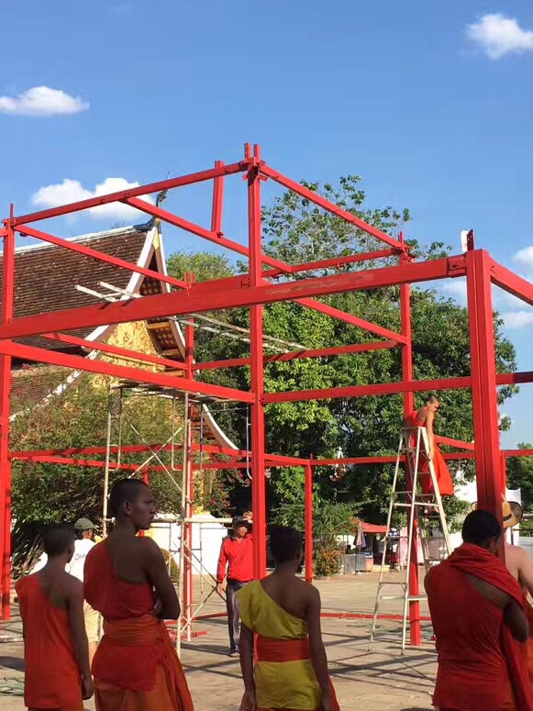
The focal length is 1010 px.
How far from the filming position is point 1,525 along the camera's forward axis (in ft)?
36.5

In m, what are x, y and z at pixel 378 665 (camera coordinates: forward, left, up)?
(10.13, -1.14, -3.17)

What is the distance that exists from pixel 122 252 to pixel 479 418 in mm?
21235

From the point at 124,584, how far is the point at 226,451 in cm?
875

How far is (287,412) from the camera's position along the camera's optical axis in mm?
25813

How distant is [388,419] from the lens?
26.7m

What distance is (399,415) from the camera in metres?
26.8

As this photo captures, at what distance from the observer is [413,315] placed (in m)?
28.3

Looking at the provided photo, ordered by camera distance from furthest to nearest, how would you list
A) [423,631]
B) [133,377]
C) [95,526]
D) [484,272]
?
[95,526], [423,631], [133,377], [484,272]

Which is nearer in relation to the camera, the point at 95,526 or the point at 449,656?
the point at 449,656

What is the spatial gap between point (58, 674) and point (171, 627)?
25.8 feet

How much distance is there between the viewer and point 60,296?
80.8 ft

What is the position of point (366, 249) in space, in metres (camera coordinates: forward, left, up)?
(33.71, -3.33, 3.52)

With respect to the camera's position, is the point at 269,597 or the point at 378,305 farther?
the point at 378,305

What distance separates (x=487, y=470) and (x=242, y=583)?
6568 mm

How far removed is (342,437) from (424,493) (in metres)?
17.7

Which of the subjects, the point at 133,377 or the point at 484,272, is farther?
the point at 133,377

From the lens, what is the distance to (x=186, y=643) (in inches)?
476

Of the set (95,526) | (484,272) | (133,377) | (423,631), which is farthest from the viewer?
(95,526)

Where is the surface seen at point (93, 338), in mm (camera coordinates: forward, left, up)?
(22738, 3890, 383)

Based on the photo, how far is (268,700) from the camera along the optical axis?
15.4 ft

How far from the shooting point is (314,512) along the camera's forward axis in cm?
2589

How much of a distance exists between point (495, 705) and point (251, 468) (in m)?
6.48
